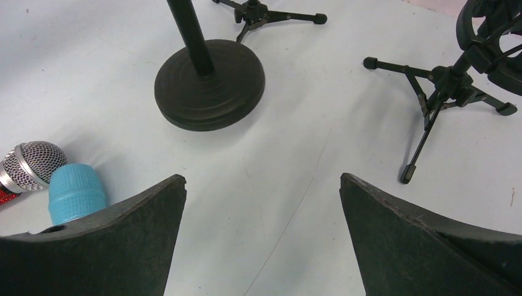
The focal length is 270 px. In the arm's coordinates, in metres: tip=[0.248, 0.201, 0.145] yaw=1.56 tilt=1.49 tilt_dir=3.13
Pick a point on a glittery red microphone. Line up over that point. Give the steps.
Glittery red microphone: pixel (29, 163)
Spot straight below the gripper: (265, 244)
Gap right in the image ≈ -0.229 m
Gap up in the image ≈ 0.064 m
Image right, in the arm's axes = (cos(yaw), sin(yaw)) = (cos(1.56), sin(1.56)) = (0.011, 1.000)
Image up, in the arm's axes = (-sin(yaw), cos(yaw)) = (-1.000, 0.011)
Move = gap right × image right + gap up × image up = -0.229 × (0.011, 1.000) + 0.064 × (-1.000, 0.011) = (-0.067, -0.228) m
New position = tip + move = (0.248, 0.201) + (-0.067, -0.228) = (0.181, -0.027) m
Distance to move = √((-0.067)² + (-0.228)²) = 0.238 m
Lined up to begin with (within 0.02 m)? 0.238 ≥ 0.02, so no
